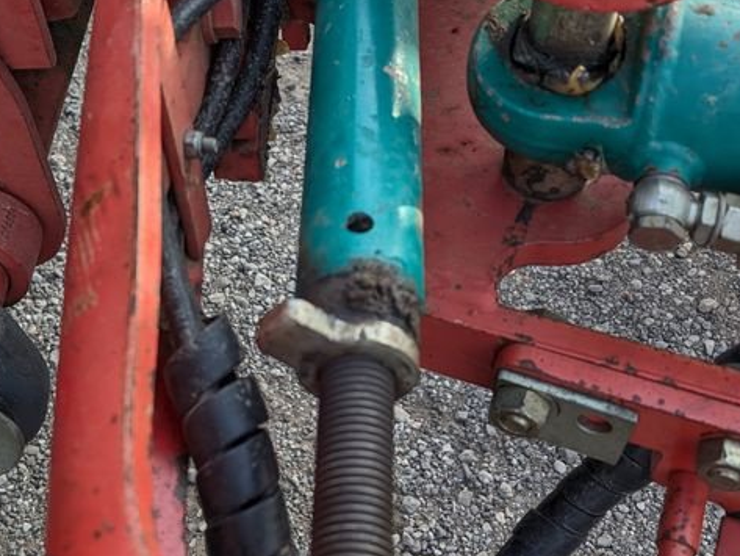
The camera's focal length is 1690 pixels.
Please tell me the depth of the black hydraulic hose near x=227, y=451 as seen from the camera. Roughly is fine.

61 cm

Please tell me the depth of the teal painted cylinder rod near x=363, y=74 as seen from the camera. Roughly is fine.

71 cm

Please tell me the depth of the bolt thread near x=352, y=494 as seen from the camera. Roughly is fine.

60 cm

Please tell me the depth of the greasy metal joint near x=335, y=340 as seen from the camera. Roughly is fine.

62 cm

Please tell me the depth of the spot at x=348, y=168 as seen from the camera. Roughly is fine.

68 cm

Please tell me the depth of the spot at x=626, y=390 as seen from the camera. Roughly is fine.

75 cm

